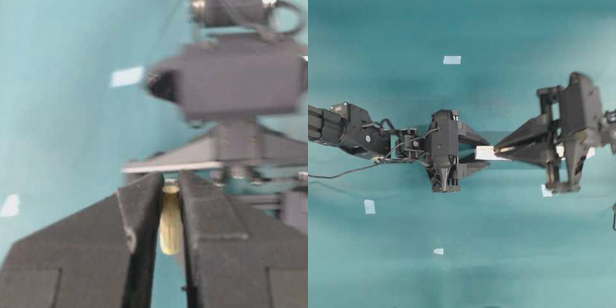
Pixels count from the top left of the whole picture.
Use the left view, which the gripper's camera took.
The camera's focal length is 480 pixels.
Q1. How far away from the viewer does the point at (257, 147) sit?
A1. About 29.8 centimeters.

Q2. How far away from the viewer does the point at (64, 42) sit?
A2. About 48.5 centimeters.

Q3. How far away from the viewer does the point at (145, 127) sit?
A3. About 41.5 centimeters.

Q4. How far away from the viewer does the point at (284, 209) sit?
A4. About 29.0 centimeters.

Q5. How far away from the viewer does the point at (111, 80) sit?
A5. About 44.9 centimeters.

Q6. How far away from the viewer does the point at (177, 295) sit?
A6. About 33.2 centimeters.

